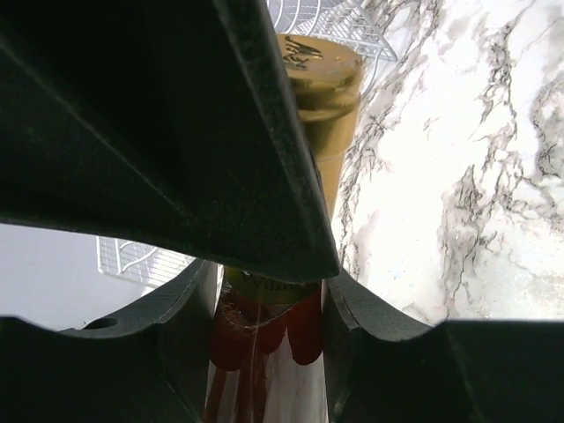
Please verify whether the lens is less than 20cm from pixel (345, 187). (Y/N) N
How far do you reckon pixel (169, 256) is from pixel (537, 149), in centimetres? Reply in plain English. Estimated: 41.7cm.
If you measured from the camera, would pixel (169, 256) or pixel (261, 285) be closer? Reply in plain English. Pixel (261, 285) is closer.
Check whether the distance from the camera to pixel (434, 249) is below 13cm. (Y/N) N
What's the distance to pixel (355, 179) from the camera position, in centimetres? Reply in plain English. Roughly 36.4cm from the viewpoint.
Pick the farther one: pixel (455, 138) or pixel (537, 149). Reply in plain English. pixel (455, 138)
